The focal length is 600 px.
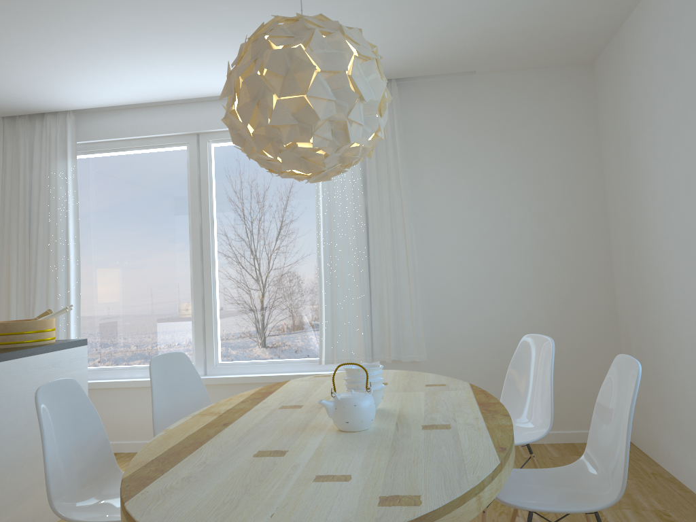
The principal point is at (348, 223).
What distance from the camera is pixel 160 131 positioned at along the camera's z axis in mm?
4824

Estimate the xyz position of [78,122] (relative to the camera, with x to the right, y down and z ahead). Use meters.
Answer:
(-2.21, -0.83, 4.93)

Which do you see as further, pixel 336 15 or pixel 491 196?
pixel 491 196

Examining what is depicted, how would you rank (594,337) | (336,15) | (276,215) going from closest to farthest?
(336,15), (594,337), (276,215)

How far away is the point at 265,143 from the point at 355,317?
8.15 ft

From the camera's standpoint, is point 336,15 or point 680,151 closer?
point 680,151

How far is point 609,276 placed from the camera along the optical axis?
4.28m

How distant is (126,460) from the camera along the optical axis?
4390 millimetres

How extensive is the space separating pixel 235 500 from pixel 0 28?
3.09 meters

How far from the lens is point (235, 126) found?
2.19 m

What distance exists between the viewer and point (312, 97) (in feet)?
6.58

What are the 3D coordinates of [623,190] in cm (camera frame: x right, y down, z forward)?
(181, -21, 395)

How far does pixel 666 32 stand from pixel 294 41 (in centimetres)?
216

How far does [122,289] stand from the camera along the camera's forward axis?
15.9 feet

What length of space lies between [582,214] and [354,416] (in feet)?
9.98

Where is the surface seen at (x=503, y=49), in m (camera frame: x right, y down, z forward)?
(1.05, -1.17, 4.06)

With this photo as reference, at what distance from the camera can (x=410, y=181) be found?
4.52 m

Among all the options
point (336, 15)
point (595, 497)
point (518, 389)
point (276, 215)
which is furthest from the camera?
point (276, 215)

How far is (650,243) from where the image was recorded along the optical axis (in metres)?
3.54

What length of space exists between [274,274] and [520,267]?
1855 millimetres

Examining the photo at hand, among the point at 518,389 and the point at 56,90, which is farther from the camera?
the point at 56,90

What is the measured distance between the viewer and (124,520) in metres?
1.37

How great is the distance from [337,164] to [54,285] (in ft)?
11.4
